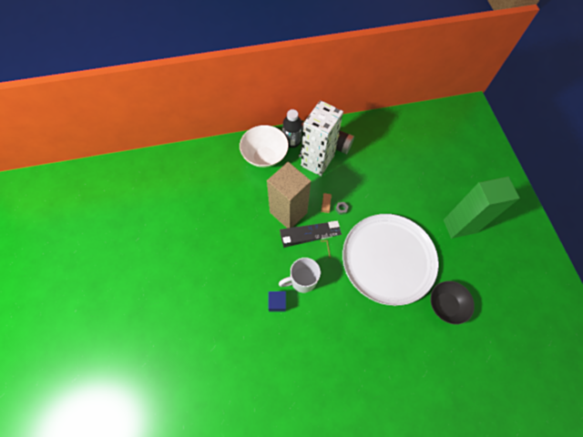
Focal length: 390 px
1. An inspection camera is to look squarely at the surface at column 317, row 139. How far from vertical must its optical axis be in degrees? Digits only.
90
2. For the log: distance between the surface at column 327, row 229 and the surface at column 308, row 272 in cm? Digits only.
14
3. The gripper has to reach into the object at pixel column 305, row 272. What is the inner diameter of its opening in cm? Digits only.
7
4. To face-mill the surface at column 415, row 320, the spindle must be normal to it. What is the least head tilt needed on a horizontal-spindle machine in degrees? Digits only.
90
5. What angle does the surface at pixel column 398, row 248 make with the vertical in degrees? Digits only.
90
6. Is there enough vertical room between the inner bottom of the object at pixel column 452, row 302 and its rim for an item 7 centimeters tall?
No.
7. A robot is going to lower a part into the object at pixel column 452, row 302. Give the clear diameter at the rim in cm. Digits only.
11
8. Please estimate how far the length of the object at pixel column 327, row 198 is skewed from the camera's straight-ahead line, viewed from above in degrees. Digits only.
6
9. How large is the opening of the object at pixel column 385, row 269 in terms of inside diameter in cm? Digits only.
26
